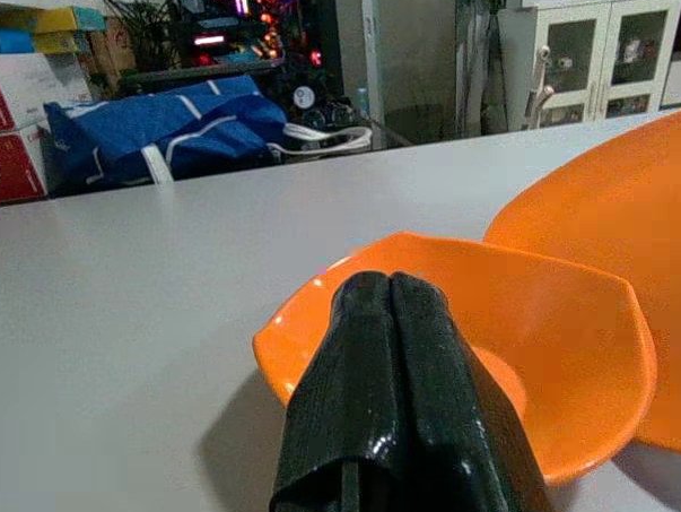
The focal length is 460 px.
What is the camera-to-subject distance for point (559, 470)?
153mm

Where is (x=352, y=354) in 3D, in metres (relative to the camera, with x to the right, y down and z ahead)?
(0.002, 0.014, 0.067)

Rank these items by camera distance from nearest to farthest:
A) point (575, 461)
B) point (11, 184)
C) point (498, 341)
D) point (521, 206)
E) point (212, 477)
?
point (575, 461)
point (212, 477)
point (498, 341)
point (521, 206)
point (11, 184)

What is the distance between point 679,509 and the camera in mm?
194

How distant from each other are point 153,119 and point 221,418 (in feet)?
1.928

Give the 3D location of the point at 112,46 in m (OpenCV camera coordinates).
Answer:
(-0.520, -0.477, 1.054)

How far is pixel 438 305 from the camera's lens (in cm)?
7.9

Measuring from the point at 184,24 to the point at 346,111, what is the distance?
1.671 feet

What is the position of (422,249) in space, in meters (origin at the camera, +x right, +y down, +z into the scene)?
(0.058, -0.004, 0.323)

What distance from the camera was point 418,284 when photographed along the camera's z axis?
86 millimetres

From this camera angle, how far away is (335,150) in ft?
2.668

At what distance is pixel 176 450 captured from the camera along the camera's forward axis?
0.829ft

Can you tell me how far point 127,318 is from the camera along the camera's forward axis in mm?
380

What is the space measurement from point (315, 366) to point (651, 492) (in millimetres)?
211

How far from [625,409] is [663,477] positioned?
0.065 meters

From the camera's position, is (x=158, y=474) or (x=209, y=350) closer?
(x=158, y=474)

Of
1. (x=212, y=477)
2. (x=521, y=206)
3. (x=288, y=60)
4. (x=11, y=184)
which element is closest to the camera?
(x=212, y=477)

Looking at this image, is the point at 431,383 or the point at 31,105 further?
the point at 31,105

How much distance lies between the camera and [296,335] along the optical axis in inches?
10.35

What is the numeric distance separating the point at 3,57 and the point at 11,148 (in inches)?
5.37

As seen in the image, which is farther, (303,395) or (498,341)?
(498,341)

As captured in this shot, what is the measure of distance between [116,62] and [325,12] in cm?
50.9

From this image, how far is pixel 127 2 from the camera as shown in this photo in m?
1.144
